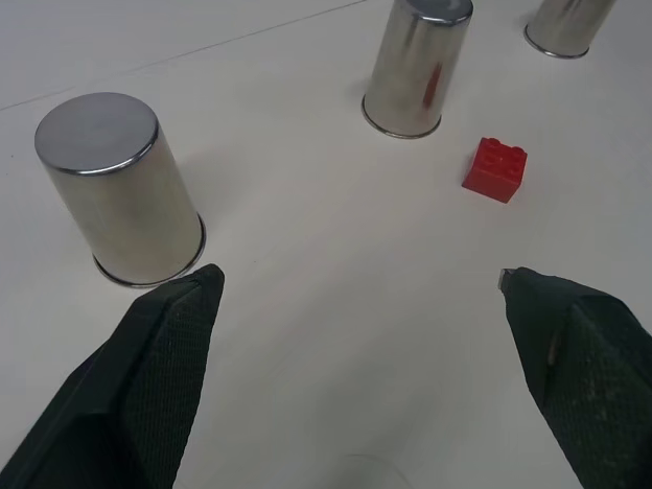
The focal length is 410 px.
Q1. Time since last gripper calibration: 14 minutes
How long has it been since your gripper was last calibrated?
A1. It has been 14 minutes since my gripper was last calibrated.

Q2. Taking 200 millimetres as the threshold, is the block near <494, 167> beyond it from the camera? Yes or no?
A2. yes

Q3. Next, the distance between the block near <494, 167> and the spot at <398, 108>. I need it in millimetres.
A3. 75 millimetres

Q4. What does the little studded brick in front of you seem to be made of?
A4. It seems to be made of plastic.

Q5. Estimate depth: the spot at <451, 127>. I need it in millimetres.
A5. 303 millimetres

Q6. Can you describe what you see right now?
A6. I see three shiny silver cylinders and a small red toy brick on a white surface, with the two dark fingers of my gripper in the foreground.

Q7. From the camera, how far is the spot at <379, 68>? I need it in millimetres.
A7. 275 millimetres

